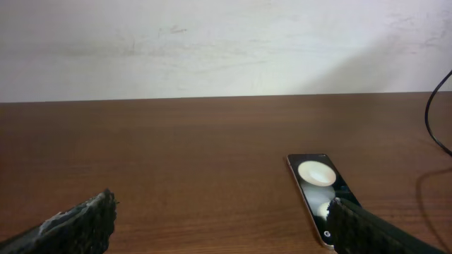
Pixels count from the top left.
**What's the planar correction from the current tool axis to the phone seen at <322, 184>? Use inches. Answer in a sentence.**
The alignment correction needed for the phone seen at <322, 184> in the gripper frame is 6 in to the right and 6 in down.

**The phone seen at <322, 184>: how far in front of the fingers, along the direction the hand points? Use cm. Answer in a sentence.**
Ignoring sideways offset, the phone seen at <322, 184> is ahead of the fingertips along the tool axis by 19 cm.

